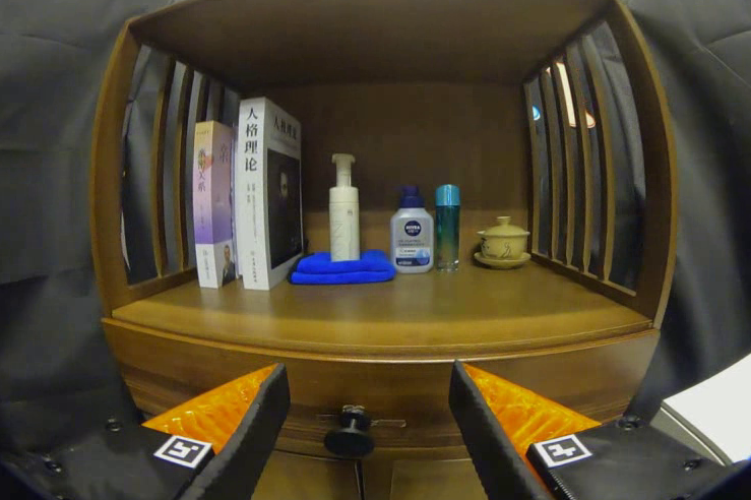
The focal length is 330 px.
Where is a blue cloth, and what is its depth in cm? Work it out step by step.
Location: (315, 271)
Edges: (292, 269), (392, 265)
Apparent span = √((392 − 292)² + (269 − 265)²) = 100 px
True span ≈ 12.7 cm
Depth = focal length × true span / apparent span = 330 × 12.7 / 100 = 41.9 cm
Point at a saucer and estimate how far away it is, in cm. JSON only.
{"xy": [501, 263], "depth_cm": 46.0}
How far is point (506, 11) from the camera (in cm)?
27.2
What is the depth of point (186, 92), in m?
0.377
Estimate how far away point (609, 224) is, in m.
0.303
